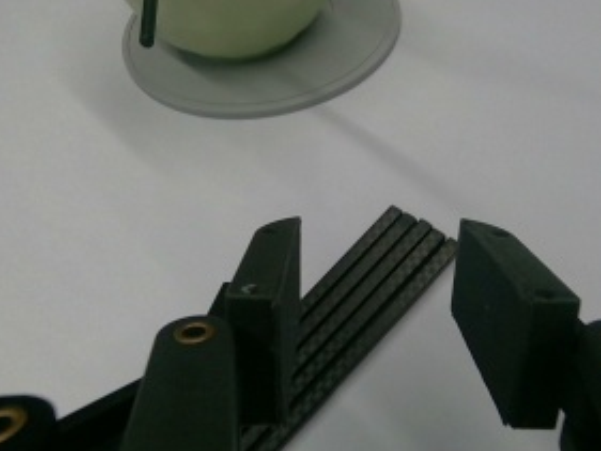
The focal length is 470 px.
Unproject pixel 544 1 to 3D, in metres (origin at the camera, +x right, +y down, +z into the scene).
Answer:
(0.143, -0.132, 0.260)

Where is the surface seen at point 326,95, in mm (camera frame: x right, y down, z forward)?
(13, -65, 230)

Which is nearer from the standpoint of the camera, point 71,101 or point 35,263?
point 35,263

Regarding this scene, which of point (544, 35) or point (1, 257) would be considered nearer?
point (1, 257)

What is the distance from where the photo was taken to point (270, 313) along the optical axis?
7.2 cm

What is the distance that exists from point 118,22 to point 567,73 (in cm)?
26.0

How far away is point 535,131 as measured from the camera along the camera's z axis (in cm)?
20.6

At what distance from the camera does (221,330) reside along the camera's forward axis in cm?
7.1

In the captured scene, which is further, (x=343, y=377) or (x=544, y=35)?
(x=544, y=35)

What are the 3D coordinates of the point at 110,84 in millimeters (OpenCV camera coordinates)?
(-103, -77, 258)

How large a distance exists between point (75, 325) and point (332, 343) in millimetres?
97

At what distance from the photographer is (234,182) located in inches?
8.25

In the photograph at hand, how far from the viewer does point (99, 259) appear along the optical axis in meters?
0.20

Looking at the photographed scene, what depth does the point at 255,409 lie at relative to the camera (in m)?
0.08

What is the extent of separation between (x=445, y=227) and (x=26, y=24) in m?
0.29

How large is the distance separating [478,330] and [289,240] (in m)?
0.04

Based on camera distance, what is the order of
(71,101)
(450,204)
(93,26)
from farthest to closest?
1. (93,26)
2. (71,101)
3. (450,204)

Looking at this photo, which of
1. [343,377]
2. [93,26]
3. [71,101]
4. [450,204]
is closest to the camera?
[343,377]

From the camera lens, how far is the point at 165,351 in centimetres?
6.6

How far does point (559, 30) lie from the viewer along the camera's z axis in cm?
24.3

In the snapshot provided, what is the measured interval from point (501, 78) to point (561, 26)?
0.06m

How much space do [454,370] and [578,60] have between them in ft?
0.59

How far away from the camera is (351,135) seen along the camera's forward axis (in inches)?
8.55
